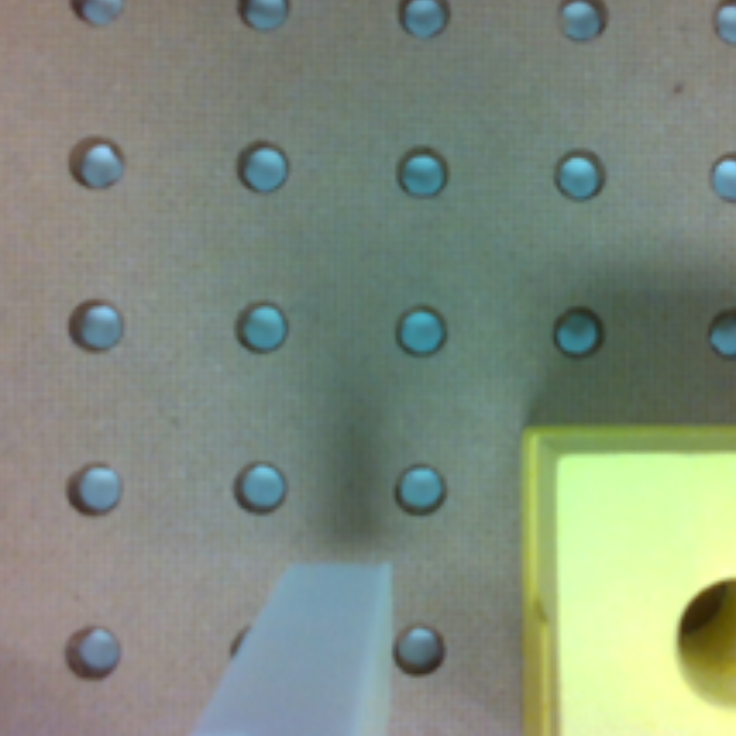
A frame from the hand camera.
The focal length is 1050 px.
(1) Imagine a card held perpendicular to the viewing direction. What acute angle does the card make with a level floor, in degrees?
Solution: 2
